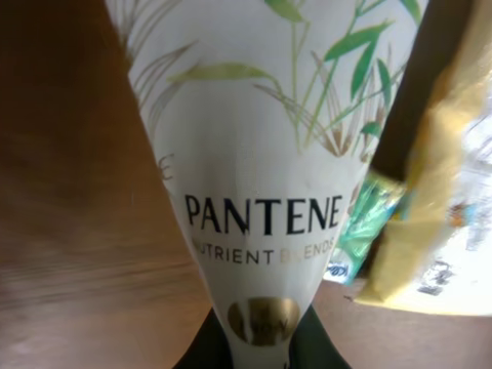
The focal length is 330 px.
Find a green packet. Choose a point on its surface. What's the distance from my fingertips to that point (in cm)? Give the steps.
Where the fingertips would meet: pixel (262, 303), depth ≈ 9.5 cm
Green packet: pixel (381, 190), depth ≈ 17.5 cm
Ahead = object depth − fingertip depth = 17.5 − 9.5 = 8.0 cm
Right of the fingertips ≈ 6.2 cm
Down from the fingertips ≈ -3.1 cm
Straight-line distance = √(ahead² + right² + down²) = √(8.0² + 6.2² + (-3.1)²) = 10.6 cm
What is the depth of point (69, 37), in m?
0.159
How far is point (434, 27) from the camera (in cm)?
18.3
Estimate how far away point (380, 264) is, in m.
0.197
